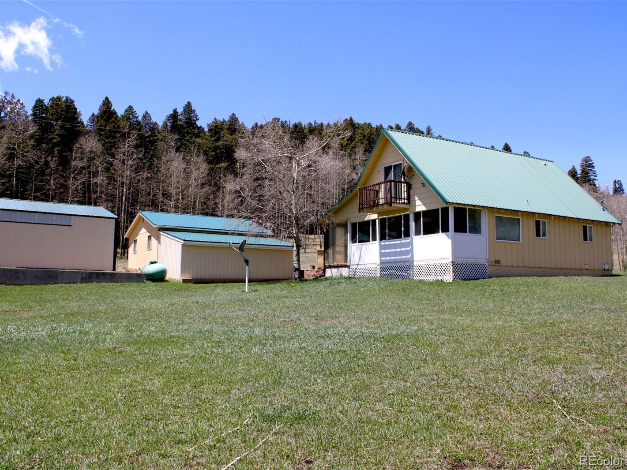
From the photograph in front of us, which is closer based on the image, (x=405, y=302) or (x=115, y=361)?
(x=115, y=361)

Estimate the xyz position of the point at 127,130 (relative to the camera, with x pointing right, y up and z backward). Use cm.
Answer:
(-1788, 1005, -5043)

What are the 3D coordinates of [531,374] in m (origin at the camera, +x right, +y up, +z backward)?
(2.70, -1.74, -6.64)

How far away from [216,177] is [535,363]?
1817 inches

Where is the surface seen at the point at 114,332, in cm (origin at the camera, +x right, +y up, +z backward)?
(-385, -188, -1014)

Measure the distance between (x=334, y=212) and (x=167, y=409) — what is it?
20.9 metres

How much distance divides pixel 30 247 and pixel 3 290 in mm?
6759

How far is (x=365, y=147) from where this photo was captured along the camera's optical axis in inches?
2086

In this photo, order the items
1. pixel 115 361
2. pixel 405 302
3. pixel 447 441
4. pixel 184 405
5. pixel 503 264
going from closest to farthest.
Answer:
1. pixel 447 441
2. pixel 184 405
3. pixel 115 361
4. pixel 405 302
5. pixel 503 264

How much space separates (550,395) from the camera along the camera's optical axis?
586 cm

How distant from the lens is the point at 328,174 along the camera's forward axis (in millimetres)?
42366

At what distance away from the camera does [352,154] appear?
52.6 meters

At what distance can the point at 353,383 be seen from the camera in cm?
649

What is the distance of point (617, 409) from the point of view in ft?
17.6

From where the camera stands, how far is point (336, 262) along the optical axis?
26.2 m

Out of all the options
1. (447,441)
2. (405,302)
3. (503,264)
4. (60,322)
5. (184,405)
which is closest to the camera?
(447,441)

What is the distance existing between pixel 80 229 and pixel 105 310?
14309mm

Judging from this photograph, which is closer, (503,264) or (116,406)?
(116,406)

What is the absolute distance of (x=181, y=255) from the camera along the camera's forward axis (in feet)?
83.1

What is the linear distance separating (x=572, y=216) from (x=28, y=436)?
23184mm

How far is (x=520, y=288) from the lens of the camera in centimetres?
1725

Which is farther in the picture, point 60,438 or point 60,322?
point 60,322

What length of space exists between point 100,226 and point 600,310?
23.2 metres
